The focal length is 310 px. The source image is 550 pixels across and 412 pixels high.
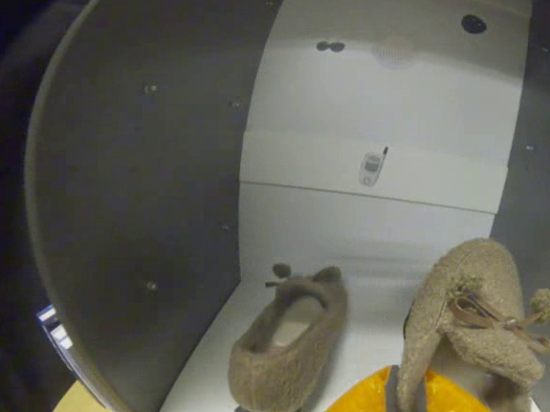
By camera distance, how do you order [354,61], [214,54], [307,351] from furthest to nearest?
1. [354,61]
2. [214,54]
3. [307,351]

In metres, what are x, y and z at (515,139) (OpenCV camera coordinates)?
(0.295, -0.115, 0.312)

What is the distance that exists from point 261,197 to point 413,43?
30.1 cm

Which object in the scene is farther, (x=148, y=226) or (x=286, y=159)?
(x=286, y=159)

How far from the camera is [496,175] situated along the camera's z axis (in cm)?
33.0

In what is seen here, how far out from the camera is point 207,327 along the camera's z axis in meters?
0.32

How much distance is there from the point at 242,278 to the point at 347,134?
0.27 m

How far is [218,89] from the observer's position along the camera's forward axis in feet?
0.97

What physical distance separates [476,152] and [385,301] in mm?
260

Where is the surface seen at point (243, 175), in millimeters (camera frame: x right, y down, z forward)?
(-43, -45, 408)

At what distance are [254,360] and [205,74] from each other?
0.26m

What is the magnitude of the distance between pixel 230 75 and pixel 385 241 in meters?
0.30

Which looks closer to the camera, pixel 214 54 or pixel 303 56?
pixel 214 54

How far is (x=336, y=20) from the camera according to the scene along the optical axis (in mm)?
348

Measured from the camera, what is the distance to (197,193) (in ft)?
0.99

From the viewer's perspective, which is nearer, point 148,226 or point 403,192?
point 148,226

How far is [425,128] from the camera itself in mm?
347

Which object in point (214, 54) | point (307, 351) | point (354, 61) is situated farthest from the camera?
point (354, 61)

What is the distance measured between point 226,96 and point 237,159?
0.323 feet

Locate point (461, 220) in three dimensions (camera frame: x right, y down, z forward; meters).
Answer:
(0.239, 0.018, 0.354)

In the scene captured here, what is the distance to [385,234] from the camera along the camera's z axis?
0.38 meters

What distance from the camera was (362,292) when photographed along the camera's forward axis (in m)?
0.40

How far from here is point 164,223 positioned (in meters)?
0.25
